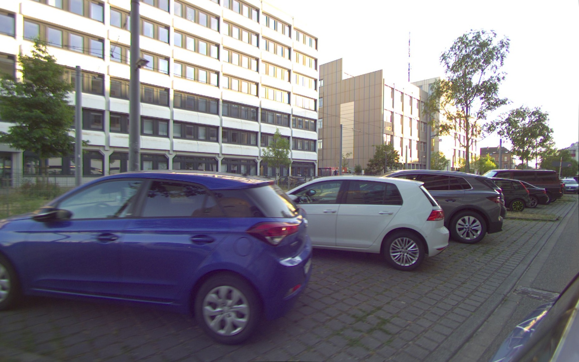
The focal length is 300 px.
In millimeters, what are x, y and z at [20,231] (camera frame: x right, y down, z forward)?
(-2690, 530, 3042)

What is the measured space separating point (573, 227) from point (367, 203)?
28.0 ft

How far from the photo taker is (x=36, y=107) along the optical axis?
16645 mm

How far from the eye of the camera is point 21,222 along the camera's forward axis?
3.12 meters

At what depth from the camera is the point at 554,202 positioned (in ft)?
58.1

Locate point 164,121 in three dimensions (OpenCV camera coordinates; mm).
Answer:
(-12751, -5703, 31467)

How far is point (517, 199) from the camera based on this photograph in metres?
13.0

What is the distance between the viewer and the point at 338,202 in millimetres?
5120

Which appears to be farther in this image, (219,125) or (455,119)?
(219,125)

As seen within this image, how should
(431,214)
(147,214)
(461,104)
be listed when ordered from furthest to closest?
1. (461,104)
2. (431,214)
3. (147,214)

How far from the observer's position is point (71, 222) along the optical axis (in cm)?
294

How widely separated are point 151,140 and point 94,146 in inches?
196

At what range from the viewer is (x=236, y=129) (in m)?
37.7

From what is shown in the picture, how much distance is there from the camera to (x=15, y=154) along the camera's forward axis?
23.3 meters

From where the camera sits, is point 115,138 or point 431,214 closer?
point 431,214

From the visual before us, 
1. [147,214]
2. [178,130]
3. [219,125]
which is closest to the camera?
[147,214]

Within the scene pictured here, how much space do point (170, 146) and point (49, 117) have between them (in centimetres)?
1536

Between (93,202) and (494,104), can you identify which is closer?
(93,202)

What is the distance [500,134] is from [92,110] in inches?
1191

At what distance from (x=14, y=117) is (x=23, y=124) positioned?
999mm

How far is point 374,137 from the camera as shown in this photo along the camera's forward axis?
5875 cm

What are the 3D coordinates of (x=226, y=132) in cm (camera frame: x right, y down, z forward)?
(-728, -541, 3709)

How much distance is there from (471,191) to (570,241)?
2.89m
